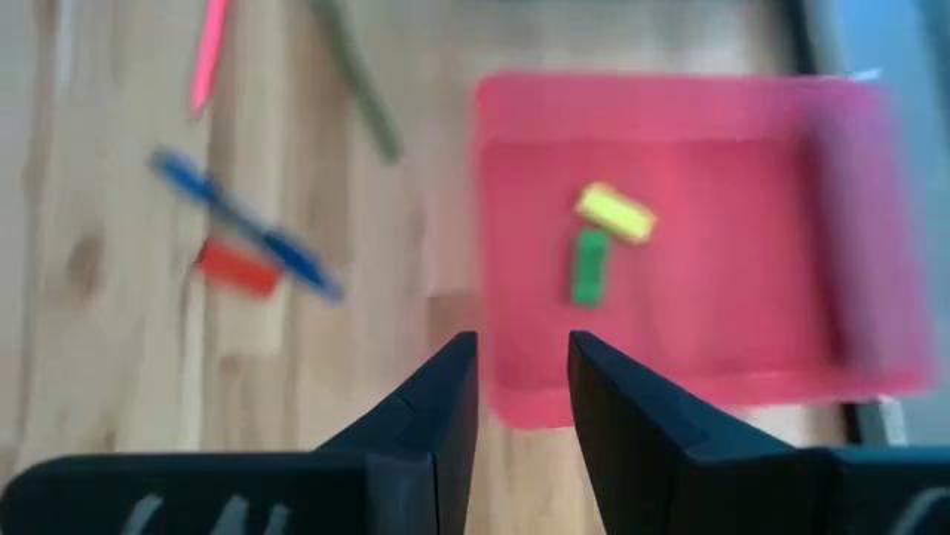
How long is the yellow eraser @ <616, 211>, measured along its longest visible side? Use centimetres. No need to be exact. 6 centimetres.
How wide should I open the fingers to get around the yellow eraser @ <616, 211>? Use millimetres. 25 millimetres.
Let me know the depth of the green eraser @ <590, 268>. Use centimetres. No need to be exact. 31 centimetres.
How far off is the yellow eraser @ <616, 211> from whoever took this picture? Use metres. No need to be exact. 0.32 metres.
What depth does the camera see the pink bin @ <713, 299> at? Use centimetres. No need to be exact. 33 centimetres.
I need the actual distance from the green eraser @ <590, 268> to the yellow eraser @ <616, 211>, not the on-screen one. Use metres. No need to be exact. 0.04 metres.
